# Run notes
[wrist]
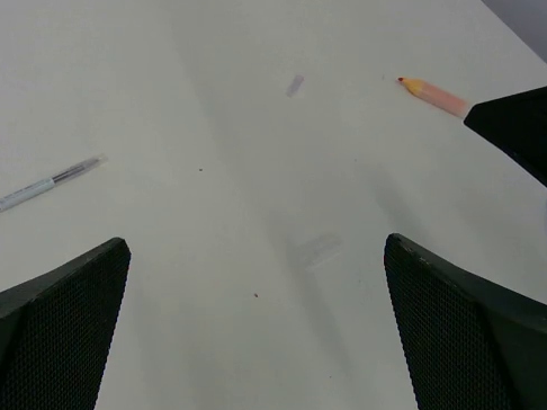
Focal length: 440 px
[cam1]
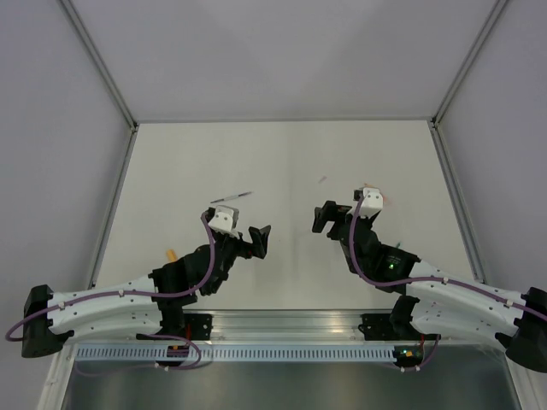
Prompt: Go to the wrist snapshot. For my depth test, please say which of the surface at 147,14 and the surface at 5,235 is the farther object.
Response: surface at 147,14

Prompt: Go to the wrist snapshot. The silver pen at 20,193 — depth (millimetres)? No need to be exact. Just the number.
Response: 375

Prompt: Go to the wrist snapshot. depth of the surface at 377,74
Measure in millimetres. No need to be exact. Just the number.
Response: 569

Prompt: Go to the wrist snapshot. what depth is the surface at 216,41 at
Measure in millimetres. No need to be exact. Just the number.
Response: 543

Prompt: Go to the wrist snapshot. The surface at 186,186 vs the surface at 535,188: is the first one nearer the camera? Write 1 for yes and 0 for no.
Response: 1

